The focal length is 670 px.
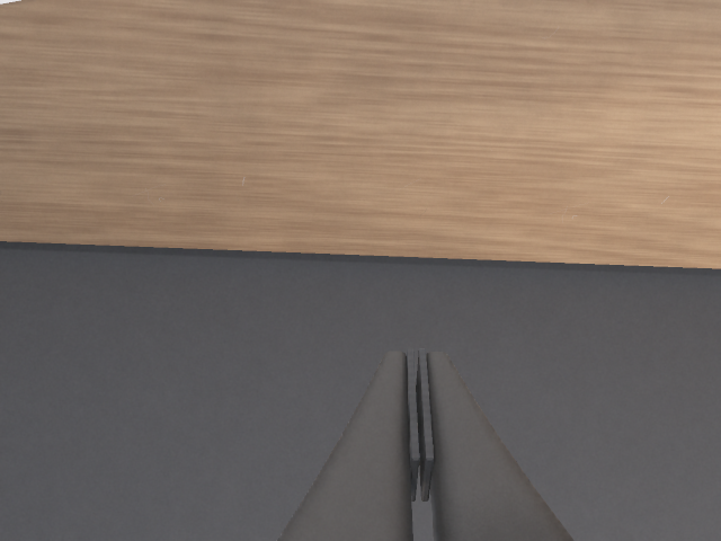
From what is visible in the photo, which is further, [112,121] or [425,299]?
[425,299]

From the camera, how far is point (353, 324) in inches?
20.25

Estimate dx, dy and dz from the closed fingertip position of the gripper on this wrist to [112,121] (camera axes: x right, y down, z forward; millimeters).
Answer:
(-163, -108, 320)

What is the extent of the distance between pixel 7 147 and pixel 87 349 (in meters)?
0.149

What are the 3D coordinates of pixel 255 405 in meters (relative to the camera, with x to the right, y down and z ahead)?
(-0.073, 0.094, 0.469)

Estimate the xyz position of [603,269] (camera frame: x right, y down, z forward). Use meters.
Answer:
(0.203, 0.000, 0.564)

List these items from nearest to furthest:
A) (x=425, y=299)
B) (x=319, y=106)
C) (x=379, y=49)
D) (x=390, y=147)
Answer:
(x=379, y=49) < (x=319, y=106) < (x=390, y=147) < (x=425, y=299)

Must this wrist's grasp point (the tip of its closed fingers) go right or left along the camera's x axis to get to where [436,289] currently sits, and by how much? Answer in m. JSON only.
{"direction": "right", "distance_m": 0.053}

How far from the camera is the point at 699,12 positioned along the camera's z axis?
0.364 meters

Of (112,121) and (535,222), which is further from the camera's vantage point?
(535,222)

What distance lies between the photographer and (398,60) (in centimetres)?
38.6

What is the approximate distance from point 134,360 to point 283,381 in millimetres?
108

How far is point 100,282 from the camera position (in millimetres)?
520

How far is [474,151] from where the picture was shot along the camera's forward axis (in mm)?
444

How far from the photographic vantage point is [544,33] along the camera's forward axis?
1.223ft

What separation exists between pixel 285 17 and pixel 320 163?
0.362ft

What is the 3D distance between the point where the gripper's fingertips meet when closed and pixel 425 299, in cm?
43.4

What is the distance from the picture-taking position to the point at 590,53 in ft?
1.259

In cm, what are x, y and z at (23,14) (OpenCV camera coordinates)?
(-18.0, -13.7, 36.1)

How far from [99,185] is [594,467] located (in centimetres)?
39.1

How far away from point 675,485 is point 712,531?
0.034 m

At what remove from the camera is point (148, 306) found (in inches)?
20.10

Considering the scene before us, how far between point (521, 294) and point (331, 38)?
26.7cm

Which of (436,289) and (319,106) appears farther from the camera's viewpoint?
(436,289)

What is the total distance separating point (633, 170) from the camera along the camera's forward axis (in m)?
0.459

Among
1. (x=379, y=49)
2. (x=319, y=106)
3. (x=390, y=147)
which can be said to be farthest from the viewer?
(x=390, y=147)
